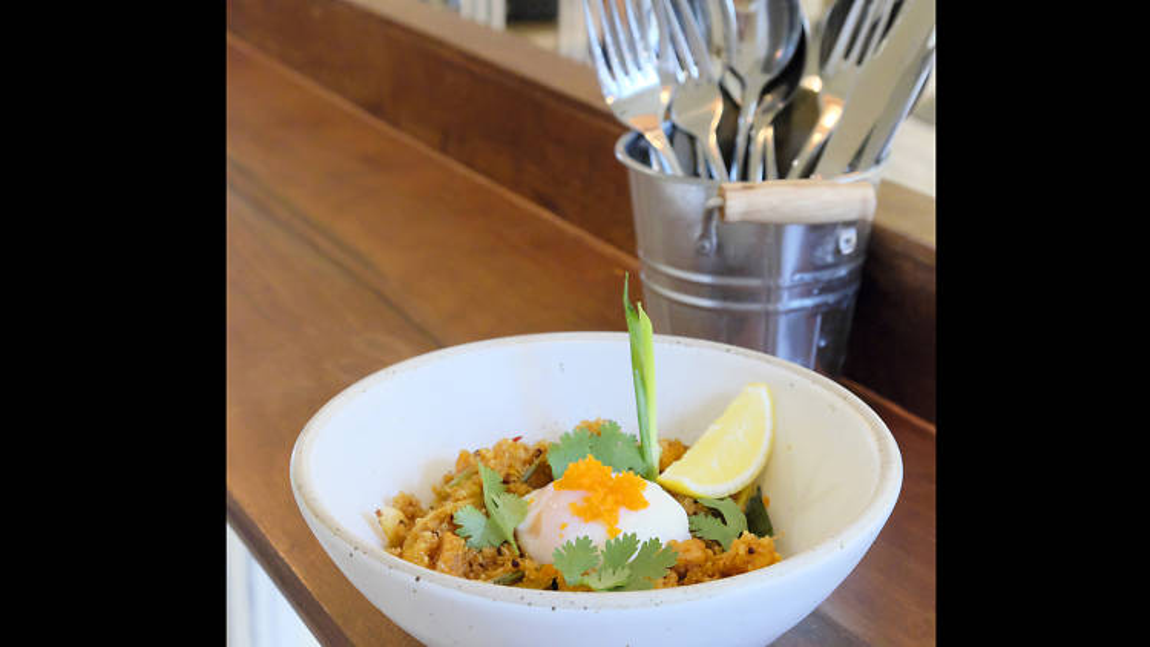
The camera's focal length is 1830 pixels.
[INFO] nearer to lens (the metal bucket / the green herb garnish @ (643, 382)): green herb garnish
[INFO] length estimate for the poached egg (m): 0.053
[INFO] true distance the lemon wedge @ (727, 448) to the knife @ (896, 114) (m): 0.179
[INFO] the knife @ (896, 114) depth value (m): 0.760
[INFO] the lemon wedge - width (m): 0.024
